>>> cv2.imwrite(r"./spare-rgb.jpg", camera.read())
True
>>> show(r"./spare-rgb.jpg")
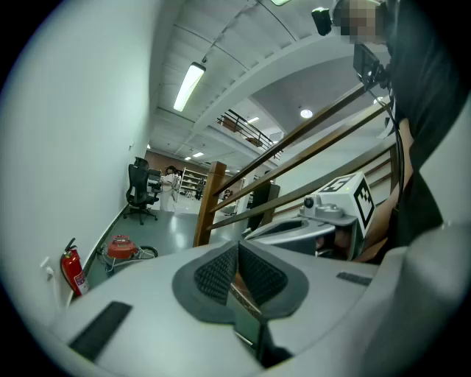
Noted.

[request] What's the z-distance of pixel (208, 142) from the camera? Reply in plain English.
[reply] 4.25 meters from the camera.
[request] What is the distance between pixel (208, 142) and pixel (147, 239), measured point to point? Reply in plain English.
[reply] The distance is about 3.92 meters.
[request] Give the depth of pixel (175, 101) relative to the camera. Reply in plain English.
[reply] 1.54 meters or so.
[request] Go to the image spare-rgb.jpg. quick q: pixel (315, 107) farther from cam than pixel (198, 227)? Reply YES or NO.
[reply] YES
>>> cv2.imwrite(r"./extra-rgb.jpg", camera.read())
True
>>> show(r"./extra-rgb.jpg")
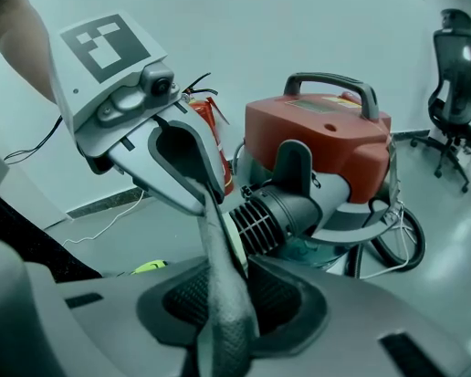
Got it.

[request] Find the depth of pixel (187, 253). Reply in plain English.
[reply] That's 0.49 meters.
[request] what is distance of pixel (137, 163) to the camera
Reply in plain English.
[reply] The depth is 0.09 meters.
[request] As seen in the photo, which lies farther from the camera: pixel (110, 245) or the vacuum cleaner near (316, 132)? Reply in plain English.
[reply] Pixel (110, 245) lies farther out.
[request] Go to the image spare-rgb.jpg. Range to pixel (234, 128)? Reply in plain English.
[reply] About 3.62 meters from the camera.
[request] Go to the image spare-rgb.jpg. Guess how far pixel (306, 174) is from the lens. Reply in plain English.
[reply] Maybe 1.93 meters.
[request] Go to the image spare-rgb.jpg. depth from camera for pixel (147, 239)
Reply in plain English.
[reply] 1.30 meters from the camera.
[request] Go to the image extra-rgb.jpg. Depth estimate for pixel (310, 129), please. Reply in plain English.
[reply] 0.10 meters.
